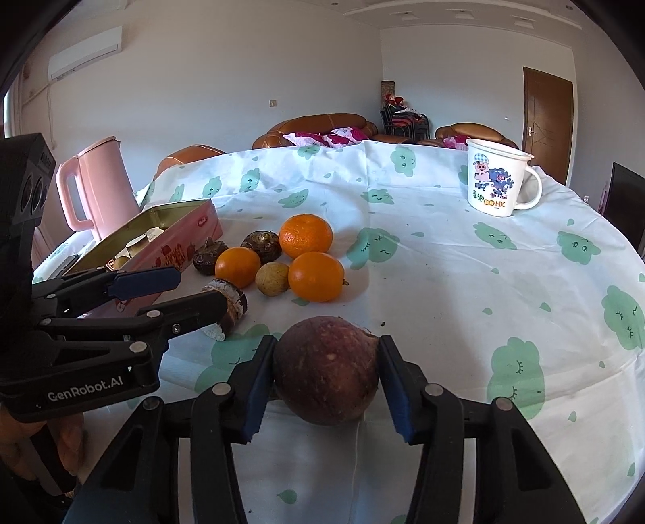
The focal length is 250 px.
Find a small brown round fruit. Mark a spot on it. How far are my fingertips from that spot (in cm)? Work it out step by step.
Where the fingertips would meet: at (327, 346), depth ≈ 12.9 cm
Small brown round fruit: at (272, 279), depth ≈ 17.6 cm
Forward = object depth − fingertip depth = 17.6 − 12.9 = 4.7 cm
Right of the fingertips ≈ -3.9 cm
Down from the fingertips ≈ -3.6 cm
Straight-line distance = √(forward² + right² + down²) = √(4.7² + (-3.9)² + (-3.6)²) = 7.1 cm
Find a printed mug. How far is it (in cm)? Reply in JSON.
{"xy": [498, 168], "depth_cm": 23.4}
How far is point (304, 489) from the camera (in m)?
0.079
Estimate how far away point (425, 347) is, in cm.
13.4
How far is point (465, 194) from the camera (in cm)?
33.8
